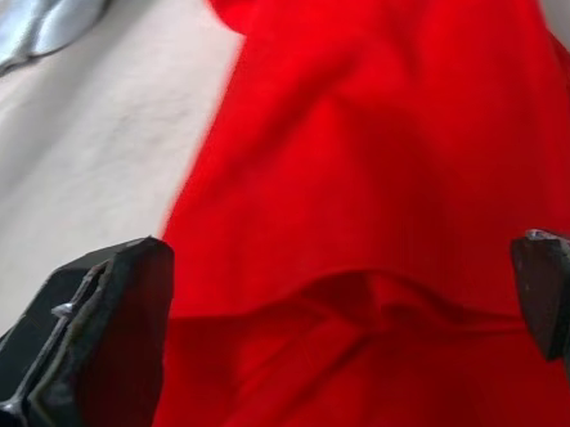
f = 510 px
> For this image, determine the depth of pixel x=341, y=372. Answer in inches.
5.1
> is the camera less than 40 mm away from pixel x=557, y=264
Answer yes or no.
No.
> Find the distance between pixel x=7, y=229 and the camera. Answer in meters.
0.275
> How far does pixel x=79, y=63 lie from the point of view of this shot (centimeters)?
34.3
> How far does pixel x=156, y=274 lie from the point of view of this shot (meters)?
0.088
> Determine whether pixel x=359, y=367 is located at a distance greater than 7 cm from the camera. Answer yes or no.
Yes.
